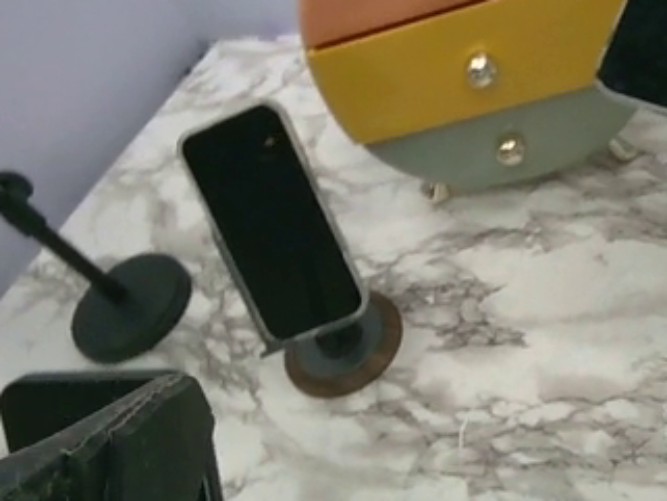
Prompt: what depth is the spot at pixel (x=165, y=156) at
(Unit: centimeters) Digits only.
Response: 89.8

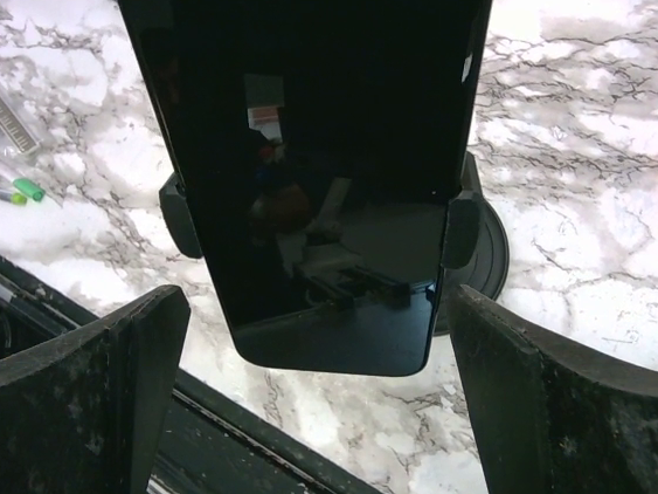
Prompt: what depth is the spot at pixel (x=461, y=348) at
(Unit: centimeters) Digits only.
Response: 13.6

